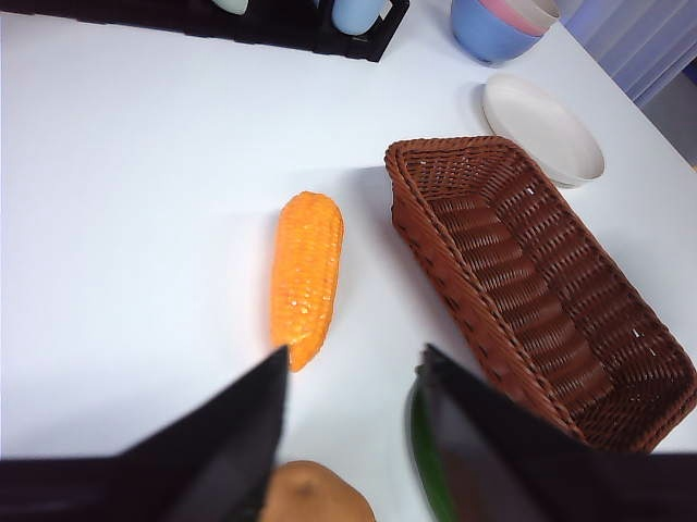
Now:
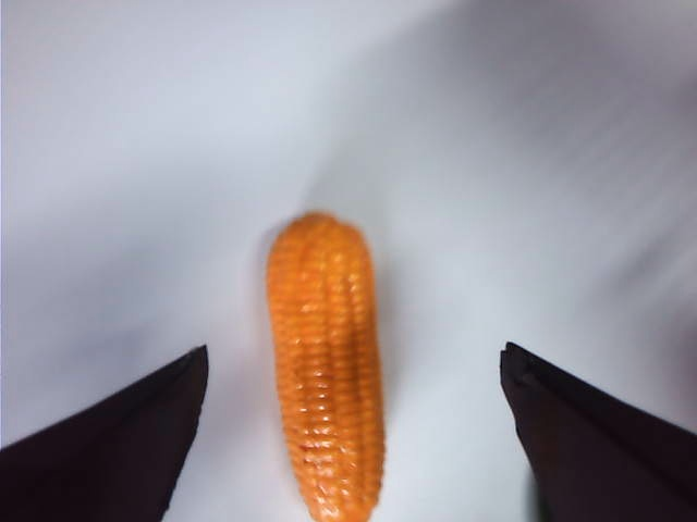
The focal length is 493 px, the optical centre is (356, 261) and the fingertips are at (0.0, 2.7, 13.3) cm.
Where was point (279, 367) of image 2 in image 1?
[278, 257]
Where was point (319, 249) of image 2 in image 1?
[320, 203]
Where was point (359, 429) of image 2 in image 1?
[324, 294]
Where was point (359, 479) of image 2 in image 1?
[318, 321]
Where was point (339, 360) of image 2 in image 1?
[319, 256]
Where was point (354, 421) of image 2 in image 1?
[321, 288]
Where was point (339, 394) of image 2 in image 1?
[315, 272]
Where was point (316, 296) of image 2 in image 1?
[313, 222]
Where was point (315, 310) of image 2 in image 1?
[311, 228]
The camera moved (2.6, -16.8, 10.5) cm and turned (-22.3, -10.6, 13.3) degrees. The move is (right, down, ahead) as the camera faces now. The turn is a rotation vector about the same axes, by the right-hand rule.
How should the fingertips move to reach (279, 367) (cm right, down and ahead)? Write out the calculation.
Same point in image 1: (278, 257)
Lens distortion: small
With the camera's turn undone = (278, 257) rotated by (22.3, 10.6, -13.3) degrees = (345, 66)
Shift in y = 66 - 367 = -301 px
Pixels from centre = 66 - 261 = -195 px
Depth = (focal length * move down - pixels from centre * move ahead) / shift = (493 * (-16.8) - (-195) * 10.5) / (-301) = (-8282.4 - (-2047.5)) / (-301) = -6234.9 / (-301) = 20.7 cm
Right of the camera = (x - centre x) * depth / focal length = (279 - 356) * 20.7 / 493 = -3.2 cm
Down from the camera = (y - centre y) * depth / focal length = (367 - 261) * 20.7 / 493 = 4.5 cm
Offset = (right, down, depth) - fingertips = (-3.2, 4.5, 20.7) - (0.0, 2.7, 13.3) = (-3.2, 1.8, 7.4) cm
Would closing now pinch that exact spot? no
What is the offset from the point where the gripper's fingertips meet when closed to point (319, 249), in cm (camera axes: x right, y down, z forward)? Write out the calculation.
Same point in image 1: (320, 203)
Lens distortion: small
With the camera's turn undone = (320, 203) rotated by (22.3, 10.6, -13.3) degrees = (375, -11)
Shift in y = -11 - 249 = -260 px
Pixels from centre = -11 - 261 = -272 px
Depth = (focal length * move down - pixels from centre * move ahead) / shift = (493 * (-16.8) - (-272) * 10.5) / (-260) = (-8282.4 - (-2856)) / (-260) = -5426.4 / (-260) = 20.9 cm
Right of the camera = (x - centre x) * depth / focal length = (319 - 356) * 20.9 / 493 = -1.6 cm
Down from the camera = (y - centre y) * depth / focal length = (249 - 261) * 20.9 / 493 = -0.5 cm
Offset = (right, down, depth) - fingertips = (-1.6, -0.5, 20.9) - (0.0, 2.7, 13.3) = (-1.6, -3.2, 7.6) cm
Would closing now pinch that exact spot? no
